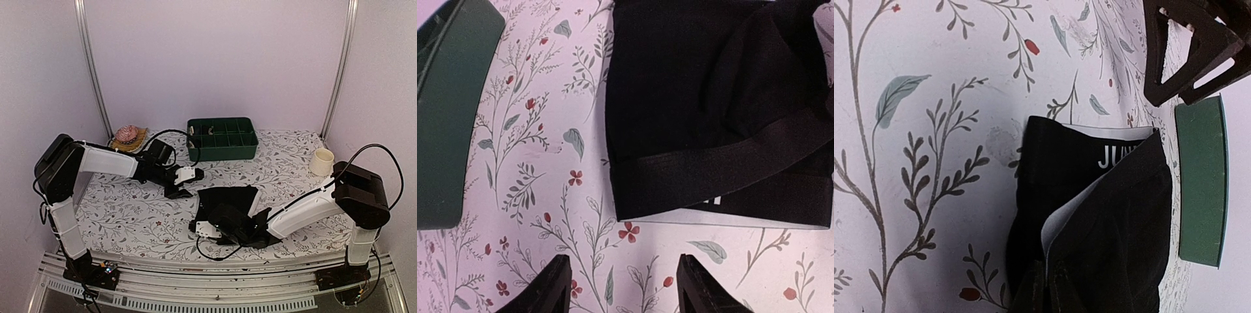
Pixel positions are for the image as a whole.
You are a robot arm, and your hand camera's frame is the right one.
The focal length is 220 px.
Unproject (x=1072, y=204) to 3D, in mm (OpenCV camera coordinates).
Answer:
(16, 28, 120)

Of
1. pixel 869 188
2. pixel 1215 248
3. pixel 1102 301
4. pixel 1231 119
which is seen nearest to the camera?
pixel 869 188

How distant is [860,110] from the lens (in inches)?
2.37

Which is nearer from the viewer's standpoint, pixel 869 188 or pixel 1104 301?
pixel 869 188

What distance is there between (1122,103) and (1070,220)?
0.397 feet

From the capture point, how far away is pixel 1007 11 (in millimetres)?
106

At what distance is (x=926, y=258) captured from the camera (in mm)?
74

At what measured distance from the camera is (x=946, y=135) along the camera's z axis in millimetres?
84

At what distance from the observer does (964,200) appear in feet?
0.287

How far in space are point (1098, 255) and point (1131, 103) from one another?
142mm

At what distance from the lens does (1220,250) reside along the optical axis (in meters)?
0.262

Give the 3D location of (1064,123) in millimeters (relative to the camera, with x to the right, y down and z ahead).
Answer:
(12, -19, 131)

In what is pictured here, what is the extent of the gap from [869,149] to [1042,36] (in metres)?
0.112

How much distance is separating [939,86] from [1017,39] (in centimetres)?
5.4

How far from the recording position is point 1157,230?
0.174 m

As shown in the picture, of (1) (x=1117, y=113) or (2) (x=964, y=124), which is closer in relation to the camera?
(2) (x=964, y=124)

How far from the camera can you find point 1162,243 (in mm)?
174

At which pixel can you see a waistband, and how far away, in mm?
(1114, 153), 157 mm
